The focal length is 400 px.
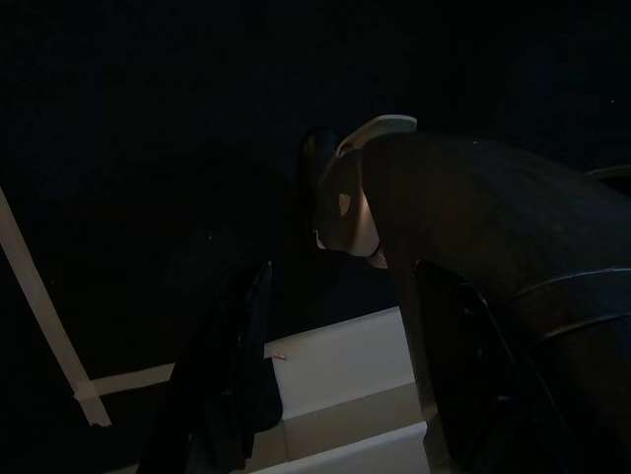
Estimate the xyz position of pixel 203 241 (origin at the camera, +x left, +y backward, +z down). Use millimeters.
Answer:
(177, -611, 10)

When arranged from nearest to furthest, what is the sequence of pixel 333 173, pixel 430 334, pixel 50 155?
pixel 430 334 < pixel 333 173 < pixel 50 155

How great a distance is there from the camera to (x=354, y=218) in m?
0.26

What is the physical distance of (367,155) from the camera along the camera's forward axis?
0.773 ft

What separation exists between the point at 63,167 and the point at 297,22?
14.97 inches

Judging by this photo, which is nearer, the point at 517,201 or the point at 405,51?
the point at 517,201

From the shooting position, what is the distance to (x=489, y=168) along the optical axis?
0.14 m

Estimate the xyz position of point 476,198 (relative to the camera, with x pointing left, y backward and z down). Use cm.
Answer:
(-5.1, -12.9, -1.1)

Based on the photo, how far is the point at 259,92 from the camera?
566 mm

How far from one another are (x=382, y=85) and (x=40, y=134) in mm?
479

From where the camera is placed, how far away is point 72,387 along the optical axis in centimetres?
65.3

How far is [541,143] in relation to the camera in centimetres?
67.6

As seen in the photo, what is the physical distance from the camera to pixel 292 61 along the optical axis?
56.3cm

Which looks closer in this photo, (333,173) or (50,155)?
(333,173)

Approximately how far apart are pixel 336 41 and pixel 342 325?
466mm

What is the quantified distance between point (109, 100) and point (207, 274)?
0.28m

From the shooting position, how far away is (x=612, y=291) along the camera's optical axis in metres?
0.09

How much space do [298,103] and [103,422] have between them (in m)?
0.63

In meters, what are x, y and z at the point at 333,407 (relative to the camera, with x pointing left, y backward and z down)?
(-0.027, -0.766, 0.331)

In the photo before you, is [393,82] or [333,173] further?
[393,82]

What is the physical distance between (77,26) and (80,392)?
0.56 meters

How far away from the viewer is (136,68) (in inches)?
21.03

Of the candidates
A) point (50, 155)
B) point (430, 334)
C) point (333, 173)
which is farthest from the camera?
point (50, 155)
